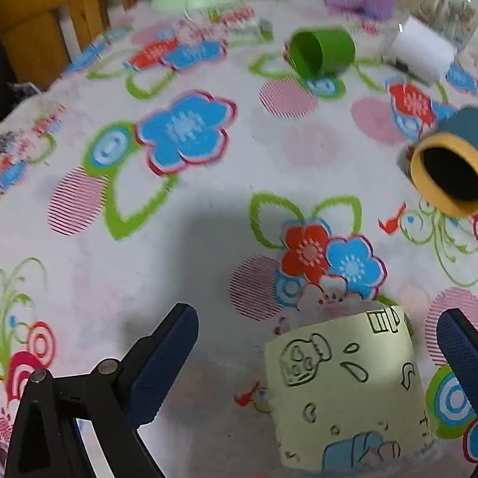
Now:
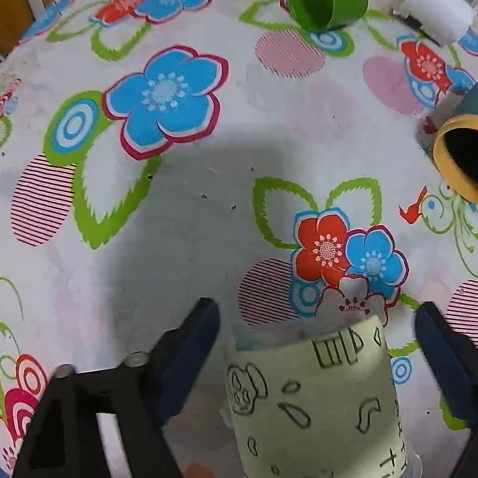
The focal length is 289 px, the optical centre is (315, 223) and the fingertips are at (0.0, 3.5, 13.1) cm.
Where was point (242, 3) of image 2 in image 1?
[251, 56]
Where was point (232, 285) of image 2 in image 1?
[225, 276]
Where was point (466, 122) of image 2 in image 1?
[435, 140]
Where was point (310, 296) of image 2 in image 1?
[293, 289]
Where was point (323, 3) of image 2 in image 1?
[316, 55]
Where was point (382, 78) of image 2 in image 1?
[369, 115]
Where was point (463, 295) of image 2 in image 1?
[445, 300]
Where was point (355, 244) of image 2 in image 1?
[335, 249]
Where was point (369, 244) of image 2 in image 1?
[348, 250]
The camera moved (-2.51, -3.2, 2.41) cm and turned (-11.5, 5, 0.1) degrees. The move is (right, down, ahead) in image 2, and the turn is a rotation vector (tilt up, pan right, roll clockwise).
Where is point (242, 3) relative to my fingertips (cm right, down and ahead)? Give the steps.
Same point in image 1: (251, 56)
Lens distortion: too large to triangulate
Estimated depth: about 19.4 cm
Right of the camera: about -6.4 cm
Down from the camera: about -19.5 cm
From the fingertips = (right, down, depth) - fingertips = (-6.4, -19.5, 19.4) - (0.0, 3.5, 13.1) = (-6.4, -23.0, 6.3) cm
Is that point where the fingertips would close? no
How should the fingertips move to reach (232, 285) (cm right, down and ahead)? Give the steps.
Same point in image 1: (225, 276)
Lens distortion: small
Without the rotation = (225, 276) rotated by (11.5, -5, -0.1) degrees = (198, 218)
Shift in y = 218 - 285 = -67 px
Pixels from centre = 218 - 223 = -5 px
Depth = (focal length * move down - pixels from centre * move ahead) / shift = (289 * (-3.2) - (-5) * 2.41) / (-67) = (-924.8 - (-12.05)) / (-67) = -912.75 / (-67) = 13.6 cm
Right of the camera: about -4.1 cm
Down from the camera: about 3.0 cm
From the fingertips = (right, down, depth) - fingertips = (-4.1, 3.0, 13.6) - (0.0, 3.5, 13.1) = (-4.1, -0.5, 0.5) cm
Is that point where the fingertips would close? maybe
